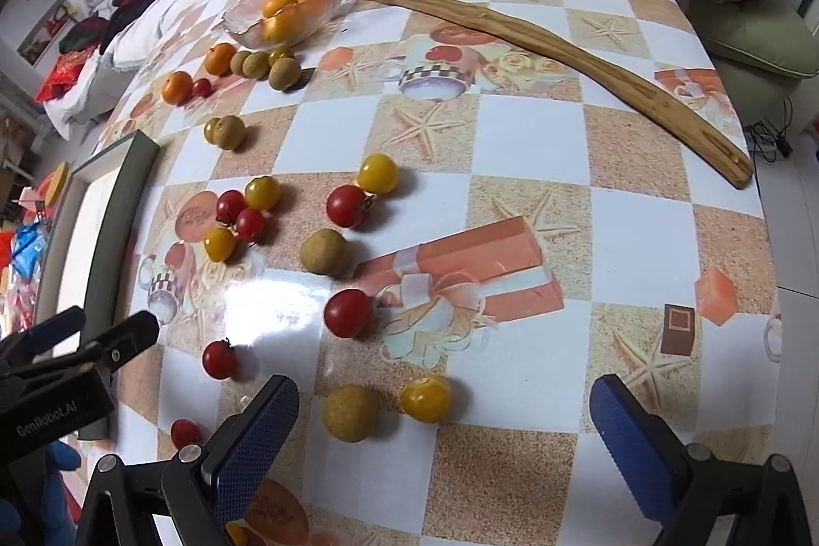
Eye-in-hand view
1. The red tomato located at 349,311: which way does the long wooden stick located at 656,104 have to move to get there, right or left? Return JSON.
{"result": "left"}
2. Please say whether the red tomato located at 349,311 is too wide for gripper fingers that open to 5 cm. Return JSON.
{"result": false}
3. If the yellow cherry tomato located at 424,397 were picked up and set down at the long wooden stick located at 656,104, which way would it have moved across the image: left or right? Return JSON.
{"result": "right"}
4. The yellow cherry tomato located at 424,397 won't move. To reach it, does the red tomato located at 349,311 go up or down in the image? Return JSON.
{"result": "down"}
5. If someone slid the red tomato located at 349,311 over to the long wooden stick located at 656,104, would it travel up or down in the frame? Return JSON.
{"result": "up"}
